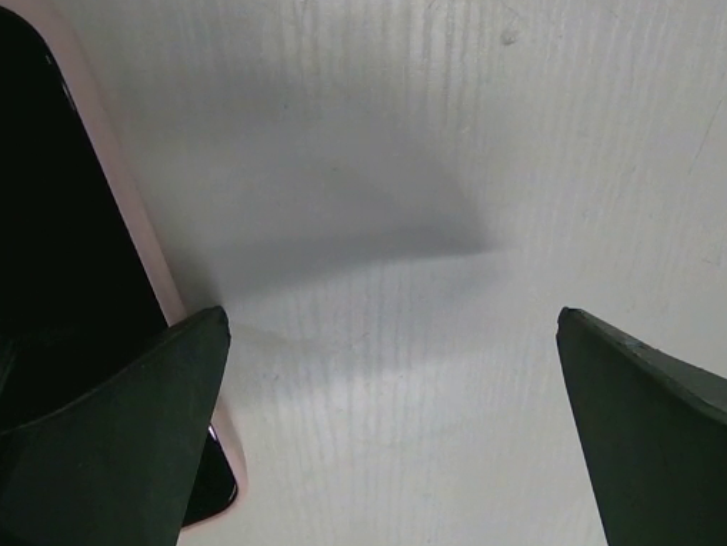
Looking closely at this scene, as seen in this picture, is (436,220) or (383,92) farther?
(436,220)

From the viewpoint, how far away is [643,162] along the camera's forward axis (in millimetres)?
158

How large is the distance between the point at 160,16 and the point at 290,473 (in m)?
0.140

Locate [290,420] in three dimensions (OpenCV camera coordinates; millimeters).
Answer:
(-22, 46, 176)

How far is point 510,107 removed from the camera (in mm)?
141

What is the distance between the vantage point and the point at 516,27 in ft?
0.429

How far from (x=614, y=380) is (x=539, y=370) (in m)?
0.084

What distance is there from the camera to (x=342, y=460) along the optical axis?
190mm

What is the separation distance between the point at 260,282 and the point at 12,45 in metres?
0.074

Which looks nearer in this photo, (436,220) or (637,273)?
(436,220)

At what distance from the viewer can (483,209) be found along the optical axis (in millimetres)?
154

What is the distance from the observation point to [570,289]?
17.5 centimetres

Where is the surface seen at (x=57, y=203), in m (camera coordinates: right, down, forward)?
(-0.065, -0.015, 0.123)

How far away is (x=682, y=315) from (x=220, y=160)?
0.539 feet

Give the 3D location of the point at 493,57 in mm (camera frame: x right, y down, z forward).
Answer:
(32, -52, 133)

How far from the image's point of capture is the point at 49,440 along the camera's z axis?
7.8 centimetres

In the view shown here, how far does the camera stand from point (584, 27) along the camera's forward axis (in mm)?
134

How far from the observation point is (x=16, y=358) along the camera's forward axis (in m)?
0.135

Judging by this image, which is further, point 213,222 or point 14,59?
point 213,222

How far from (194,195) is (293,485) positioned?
0.350 feet

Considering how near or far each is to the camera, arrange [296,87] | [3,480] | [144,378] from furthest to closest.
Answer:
1. [296,87]
2. [144,378]
3. [3,480]

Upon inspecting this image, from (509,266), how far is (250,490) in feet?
0.364

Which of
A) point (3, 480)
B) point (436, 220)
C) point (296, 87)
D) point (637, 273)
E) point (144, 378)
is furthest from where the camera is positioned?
point (637, 273)
